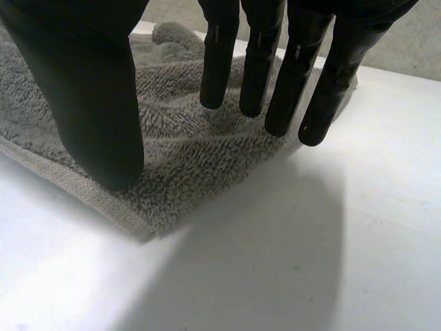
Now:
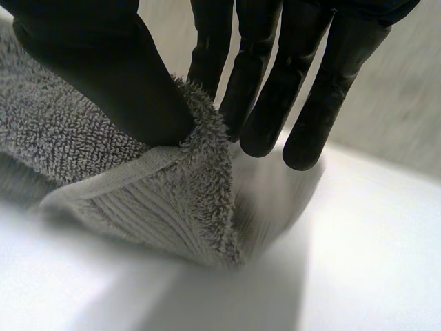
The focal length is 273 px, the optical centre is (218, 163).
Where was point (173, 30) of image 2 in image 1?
out of view
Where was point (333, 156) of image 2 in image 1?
[366, 74]
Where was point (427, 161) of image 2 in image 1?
out of view
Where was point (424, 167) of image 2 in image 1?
out of view
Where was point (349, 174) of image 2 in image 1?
[384, 88]
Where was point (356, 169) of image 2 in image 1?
[391, 83]
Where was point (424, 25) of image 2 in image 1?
out of view
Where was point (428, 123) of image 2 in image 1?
out of view
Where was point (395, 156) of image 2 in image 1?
[435, 66]
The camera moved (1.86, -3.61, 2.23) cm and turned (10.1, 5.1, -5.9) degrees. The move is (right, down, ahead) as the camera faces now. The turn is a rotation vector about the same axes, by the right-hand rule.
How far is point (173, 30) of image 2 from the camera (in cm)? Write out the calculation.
In image 1: out of view, so can't triangulate
Depth ~ 68.0 cm
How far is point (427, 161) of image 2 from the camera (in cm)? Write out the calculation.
In image 1: out of view, so can't triangulate
Depth ~ 55.0 cm
